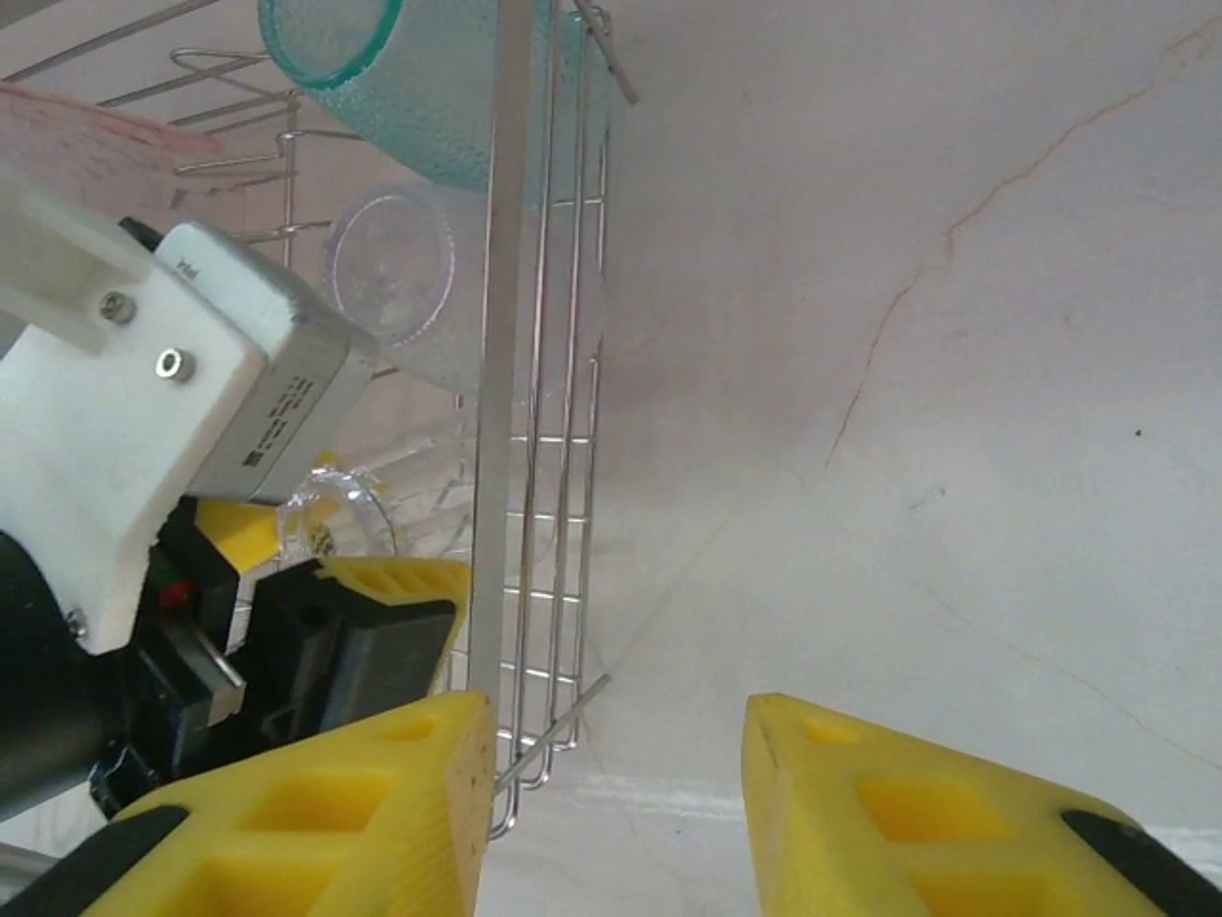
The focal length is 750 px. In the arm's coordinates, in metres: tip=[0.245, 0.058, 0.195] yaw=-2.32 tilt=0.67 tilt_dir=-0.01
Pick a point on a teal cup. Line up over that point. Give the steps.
Teal cup: at (380, 77)
Spot straight below the gripper: (868, 562)
Gap right in the picture: about -0.107 m
Gap up in the picture: about 0.139 m
Picture right, in the arm's axes = (cos(yaw), sin(yaw)) = (cos(-2.32), sin(-2.32)) = (-0.681, -0.732)
Picture up, in the arm's axes = (-sin(yaw), cos(yaw)) = (0.732, -0.681)
Move = gap right * picture right + gap up * picture up = -0.107 * (-0.681, -0.732) + 0.139 * (0.732, -0.681) = (0.175, -0.016) m
New position = tip + move = (0.245, 0.058) + (0.175, -0.016) = (0.420, 0.042) m
Length of the move = sqrt(0.175^2 + (-0.016)^2) = 0.176 m
Lined up before moving (within 0.02 m)? 0.176 >= 0.02, so no
